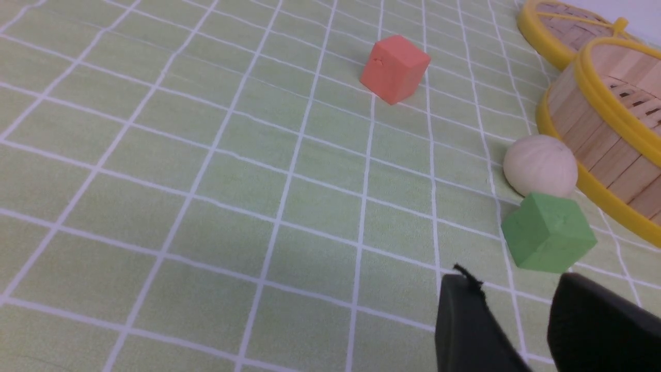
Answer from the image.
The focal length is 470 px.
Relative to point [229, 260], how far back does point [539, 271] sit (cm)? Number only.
6.4
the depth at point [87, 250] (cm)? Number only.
21.0
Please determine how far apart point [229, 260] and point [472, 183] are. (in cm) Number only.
18.7
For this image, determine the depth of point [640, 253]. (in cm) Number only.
34.1
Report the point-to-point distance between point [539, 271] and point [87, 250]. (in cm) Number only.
25.4
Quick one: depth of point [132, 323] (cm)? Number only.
19.5
